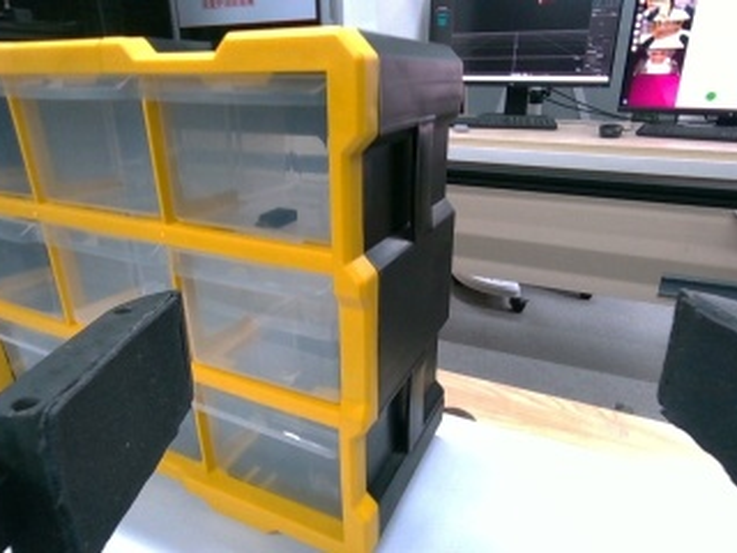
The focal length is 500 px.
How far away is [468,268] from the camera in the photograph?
1574mm

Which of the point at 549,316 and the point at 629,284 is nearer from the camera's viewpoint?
the point at 629,284

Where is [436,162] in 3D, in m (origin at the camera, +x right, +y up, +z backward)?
(0.043, 0.071, -0.312)

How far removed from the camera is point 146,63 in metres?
0.25

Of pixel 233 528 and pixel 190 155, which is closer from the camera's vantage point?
pixel 190 155

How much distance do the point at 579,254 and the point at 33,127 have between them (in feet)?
4.37

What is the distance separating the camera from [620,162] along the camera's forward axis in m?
1.20

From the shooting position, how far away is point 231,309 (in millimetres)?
300

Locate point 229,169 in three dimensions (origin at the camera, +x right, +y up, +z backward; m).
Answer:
(-0.074, 0.057, -0.267)

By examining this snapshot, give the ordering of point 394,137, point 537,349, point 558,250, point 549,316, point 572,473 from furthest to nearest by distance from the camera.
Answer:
point 549,316
point 537,349
point 558,250
point 572,473
point 394,137

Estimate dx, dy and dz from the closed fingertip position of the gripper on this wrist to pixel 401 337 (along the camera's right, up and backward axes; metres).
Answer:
(0.009, -0.030, -0.188)

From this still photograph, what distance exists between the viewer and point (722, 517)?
35.1 cm

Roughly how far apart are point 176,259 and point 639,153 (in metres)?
1.23

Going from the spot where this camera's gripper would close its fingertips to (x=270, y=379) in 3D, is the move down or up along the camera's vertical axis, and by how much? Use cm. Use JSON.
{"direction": "down", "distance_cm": 5.6}

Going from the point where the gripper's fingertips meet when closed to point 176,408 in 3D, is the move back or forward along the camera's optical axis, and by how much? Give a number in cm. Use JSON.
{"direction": "back", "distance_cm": 2.1}

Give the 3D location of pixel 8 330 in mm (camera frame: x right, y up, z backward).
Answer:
(-300, -45, -420)

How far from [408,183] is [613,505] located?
0.933 ft

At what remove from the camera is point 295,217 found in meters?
0.26

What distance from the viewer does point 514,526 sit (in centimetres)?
34.8

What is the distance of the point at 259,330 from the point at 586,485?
0.28 meters

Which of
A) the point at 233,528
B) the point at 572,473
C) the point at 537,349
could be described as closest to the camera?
the point at 233,528

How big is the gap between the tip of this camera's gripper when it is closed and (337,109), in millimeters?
128

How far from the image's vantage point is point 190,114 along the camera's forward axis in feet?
0.87

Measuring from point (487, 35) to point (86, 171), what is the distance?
1.59 meters

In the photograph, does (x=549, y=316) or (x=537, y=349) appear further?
(x=549, y=316)

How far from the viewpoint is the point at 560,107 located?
1.79 meters

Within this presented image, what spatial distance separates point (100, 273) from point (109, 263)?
1.5cm
